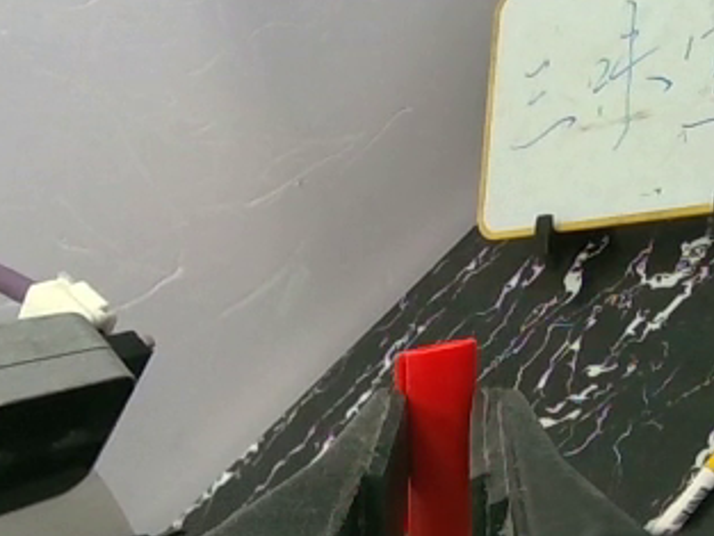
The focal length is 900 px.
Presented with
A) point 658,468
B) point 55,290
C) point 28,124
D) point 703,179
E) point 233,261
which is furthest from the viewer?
point 233,261

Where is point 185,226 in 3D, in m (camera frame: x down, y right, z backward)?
(-0.032, -0.133, -0.740)

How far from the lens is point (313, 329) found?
0.79 meters

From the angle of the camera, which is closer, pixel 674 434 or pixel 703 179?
pixel 674 434

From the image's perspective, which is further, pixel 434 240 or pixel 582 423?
pixel 434 240

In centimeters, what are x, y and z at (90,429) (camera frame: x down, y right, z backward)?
(3.7, -6.1, -21.5)

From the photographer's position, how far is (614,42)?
63.2 cm

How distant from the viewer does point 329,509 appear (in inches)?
3.55

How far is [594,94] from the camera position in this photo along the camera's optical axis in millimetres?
638

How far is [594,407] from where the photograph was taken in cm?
51.8

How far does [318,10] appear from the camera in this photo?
2.433 ft

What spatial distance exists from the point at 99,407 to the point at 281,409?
576mm

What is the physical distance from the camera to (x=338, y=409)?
709mm

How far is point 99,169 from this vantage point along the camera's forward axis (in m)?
0.71

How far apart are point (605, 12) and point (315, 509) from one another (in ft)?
2.04

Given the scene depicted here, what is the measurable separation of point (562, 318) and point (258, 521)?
539 millimetres

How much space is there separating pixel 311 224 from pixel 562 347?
0.27 meters

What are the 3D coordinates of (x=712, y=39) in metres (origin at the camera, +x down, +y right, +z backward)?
(-0.150, 0.232, -0.566)

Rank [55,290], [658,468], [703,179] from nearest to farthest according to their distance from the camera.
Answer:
[55,290] < [658,468] < [703,179]

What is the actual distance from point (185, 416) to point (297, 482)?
69.2cm

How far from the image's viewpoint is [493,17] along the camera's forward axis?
792mm

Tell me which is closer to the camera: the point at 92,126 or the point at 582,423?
the point at 582,423

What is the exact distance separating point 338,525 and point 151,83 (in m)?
0.66
